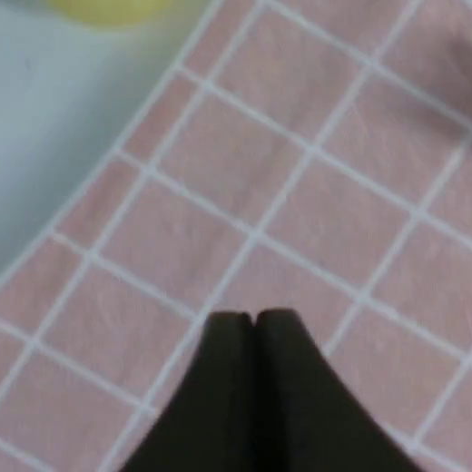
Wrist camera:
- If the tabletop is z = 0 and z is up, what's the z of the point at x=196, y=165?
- 0.0 inches
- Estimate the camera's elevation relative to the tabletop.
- 12.4 inches
